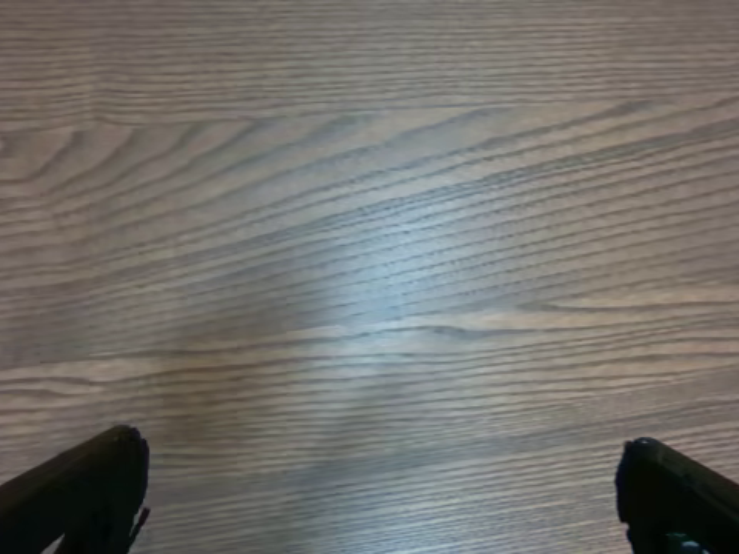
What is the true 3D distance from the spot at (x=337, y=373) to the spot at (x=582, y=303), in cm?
15.0cm

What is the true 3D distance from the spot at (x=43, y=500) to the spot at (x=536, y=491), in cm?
26.9cm

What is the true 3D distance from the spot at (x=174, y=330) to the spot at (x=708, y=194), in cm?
33.1cm

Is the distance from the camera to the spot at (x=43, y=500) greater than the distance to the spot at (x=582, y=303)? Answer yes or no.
no

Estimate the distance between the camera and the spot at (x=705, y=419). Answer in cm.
29.5cm

